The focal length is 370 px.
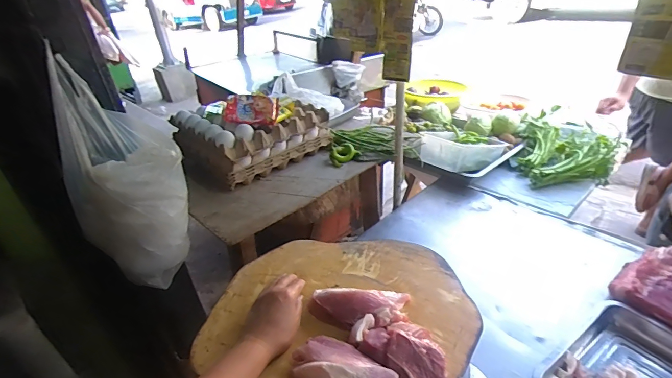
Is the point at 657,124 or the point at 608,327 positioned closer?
the point at 608,327

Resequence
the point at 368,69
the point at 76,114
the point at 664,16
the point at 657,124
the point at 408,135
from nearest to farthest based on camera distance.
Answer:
the point at 664,16, the point at 76,114, the point at 408,135, the point at 368,69, the point at 657,124

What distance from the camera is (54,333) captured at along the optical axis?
90.5cm

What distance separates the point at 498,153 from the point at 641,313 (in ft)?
1.83

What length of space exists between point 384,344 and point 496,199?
0.62 meters

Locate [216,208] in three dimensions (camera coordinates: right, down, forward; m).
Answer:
(-0.244, 0.039, 0.757)

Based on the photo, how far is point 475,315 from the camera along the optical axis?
0.57m

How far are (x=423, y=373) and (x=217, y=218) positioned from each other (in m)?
0.47

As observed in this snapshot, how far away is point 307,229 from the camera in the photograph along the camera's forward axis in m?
1.52

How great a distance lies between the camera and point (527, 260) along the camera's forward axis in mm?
810

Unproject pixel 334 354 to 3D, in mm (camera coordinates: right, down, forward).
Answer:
(-2, 214, 481)

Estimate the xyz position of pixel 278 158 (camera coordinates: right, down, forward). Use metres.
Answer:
(-0.134, -0.070, 0.858)

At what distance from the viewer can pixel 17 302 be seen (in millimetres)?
727

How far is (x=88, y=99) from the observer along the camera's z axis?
717 mm

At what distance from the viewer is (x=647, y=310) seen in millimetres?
616

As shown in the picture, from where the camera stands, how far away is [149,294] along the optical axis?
1.05m

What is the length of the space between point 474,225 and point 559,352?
1.198 feet

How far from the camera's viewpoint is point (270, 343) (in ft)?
1.67

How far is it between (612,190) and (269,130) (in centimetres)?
236.8

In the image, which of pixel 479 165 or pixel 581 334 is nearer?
pixel 581 334

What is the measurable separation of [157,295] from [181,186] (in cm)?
53.2

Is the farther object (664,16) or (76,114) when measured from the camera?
(76,114)

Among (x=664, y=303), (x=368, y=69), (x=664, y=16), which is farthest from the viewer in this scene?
(x=368, y=69)
